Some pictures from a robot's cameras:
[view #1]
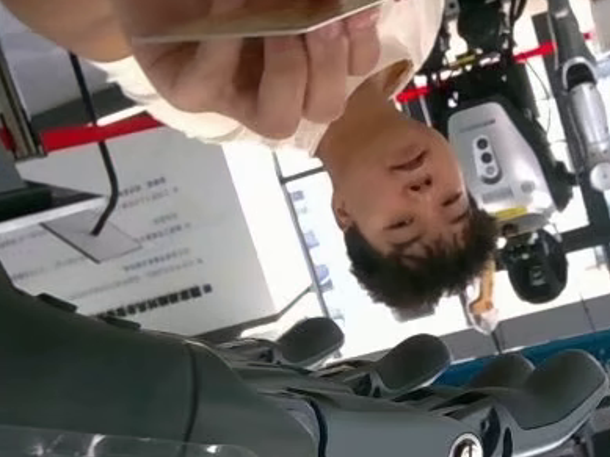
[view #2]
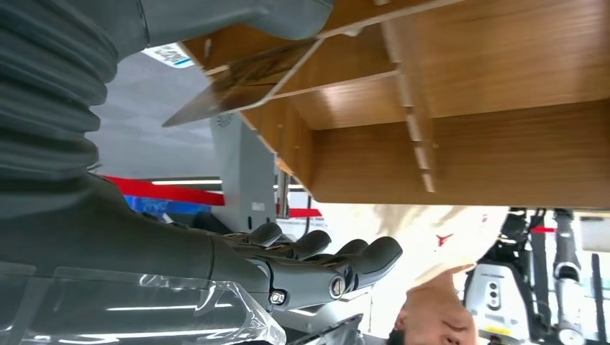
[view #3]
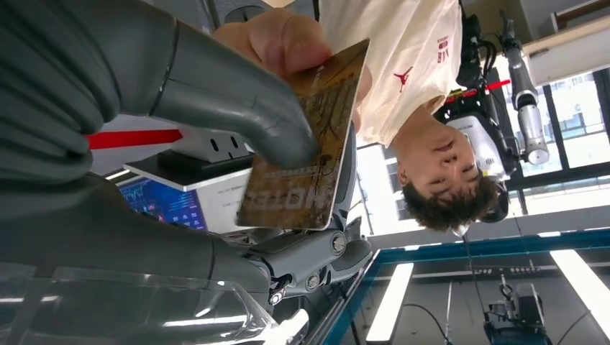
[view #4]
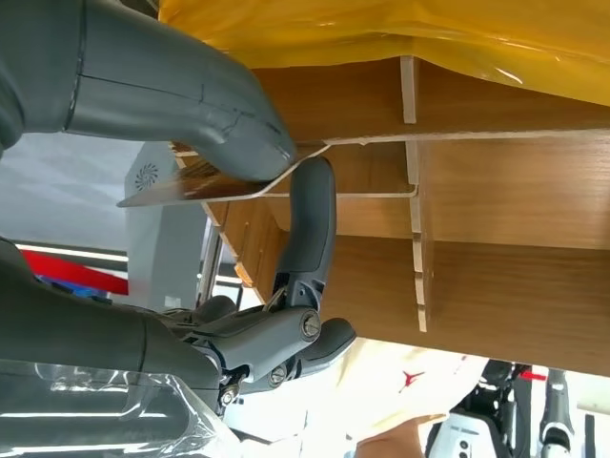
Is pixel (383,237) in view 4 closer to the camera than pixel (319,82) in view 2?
No.
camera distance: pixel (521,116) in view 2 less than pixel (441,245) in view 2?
Yes.
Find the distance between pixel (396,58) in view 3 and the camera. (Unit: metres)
0.67 metres.
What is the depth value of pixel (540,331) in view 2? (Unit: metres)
1.46 metres.
